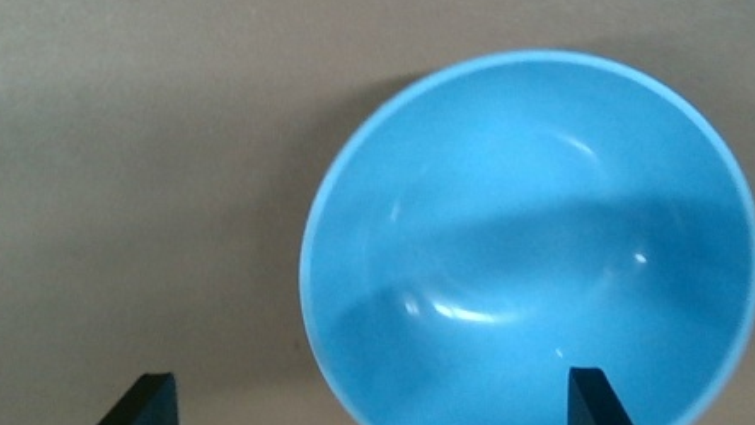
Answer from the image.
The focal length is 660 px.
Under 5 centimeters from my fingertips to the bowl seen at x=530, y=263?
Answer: No
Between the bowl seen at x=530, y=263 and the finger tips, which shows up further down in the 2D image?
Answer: The finger tips
